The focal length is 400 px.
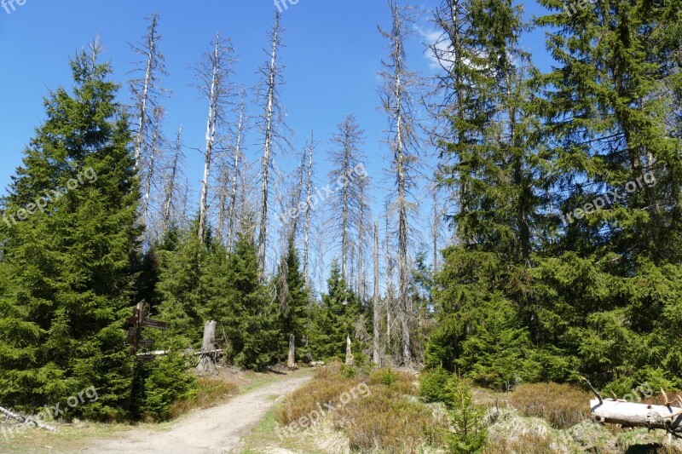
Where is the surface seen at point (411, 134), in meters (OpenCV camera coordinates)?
(3.41, -4.50, 19.34)

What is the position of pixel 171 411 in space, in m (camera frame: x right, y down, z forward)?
(-5.07, 5.55, 11.97)

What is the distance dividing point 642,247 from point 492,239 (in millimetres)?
4835

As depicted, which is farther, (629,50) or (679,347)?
(629,50)

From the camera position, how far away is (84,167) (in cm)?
1123

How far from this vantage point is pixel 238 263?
845 inches

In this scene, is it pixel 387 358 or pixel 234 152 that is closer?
pixel 387 358

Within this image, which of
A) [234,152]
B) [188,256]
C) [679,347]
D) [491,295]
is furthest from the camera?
[234,152]

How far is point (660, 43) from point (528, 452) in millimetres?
12030

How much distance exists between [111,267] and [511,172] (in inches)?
525

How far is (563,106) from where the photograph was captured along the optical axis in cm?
1210

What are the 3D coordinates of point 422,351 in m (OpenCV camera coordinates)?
(3.95, 6.05, 19.39)

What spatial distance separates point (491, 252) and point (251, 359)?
13.5 m

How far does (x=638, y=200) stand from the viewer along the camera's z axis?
1062cm

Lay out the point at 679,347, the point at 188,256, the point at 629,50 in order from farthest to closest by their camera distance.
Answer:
the point at 188,256, the point at 629,50, the point at 679,347

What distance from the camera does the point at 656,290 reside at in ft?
30.4

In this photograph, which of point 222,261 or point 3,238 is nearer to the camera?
point 3,238

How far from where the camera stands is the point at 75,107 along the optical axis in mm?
11672

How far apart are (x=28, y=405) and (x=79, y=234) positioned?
158 inches

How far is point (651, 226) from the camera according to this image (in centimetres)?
1036

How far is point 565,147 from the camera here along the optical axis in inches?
475

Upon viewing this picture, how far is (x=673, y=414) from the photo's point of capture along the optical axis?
589 cm

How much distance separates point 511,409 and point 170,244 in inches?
1012
